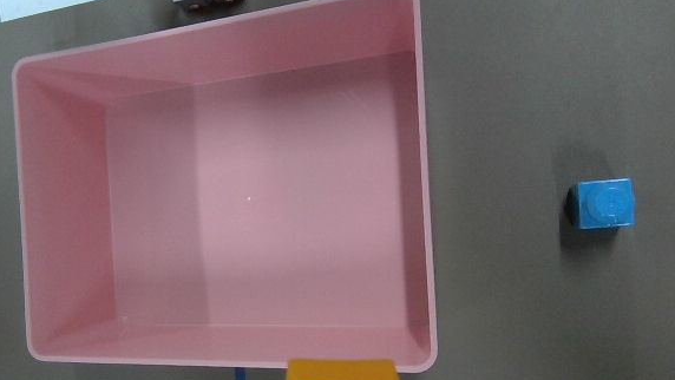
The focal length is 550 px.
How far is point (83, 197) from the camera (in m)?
0.50
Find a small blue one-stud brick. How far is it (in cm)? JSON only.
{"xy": [600, 203], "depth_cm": 34.3}
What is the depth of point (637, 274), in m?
0.39
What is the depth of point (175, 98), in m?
0.50
